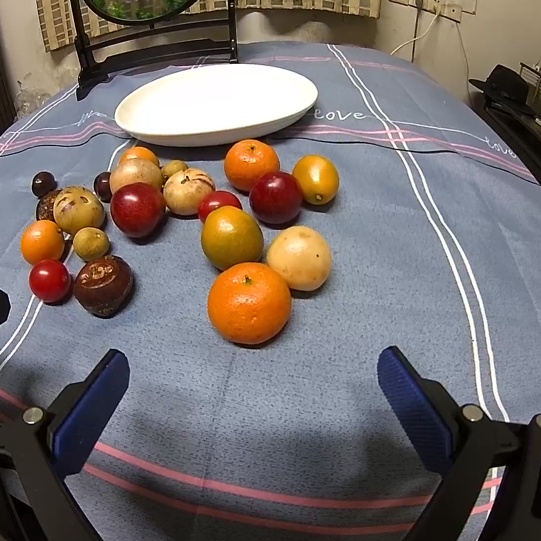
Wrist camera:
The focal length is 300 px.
To grasp the orange fruit located at [248, 301], what opening width is needed? -> Around 43 millimeters across.
Depth to the orange fruit located at [248, 301], please. -> Looks like 143 millimeters.
How far apart are the black stand located at [94, 73] and the white plate located at [222, 104] in real space, point to point? -> Best guess: 421 millimeters.
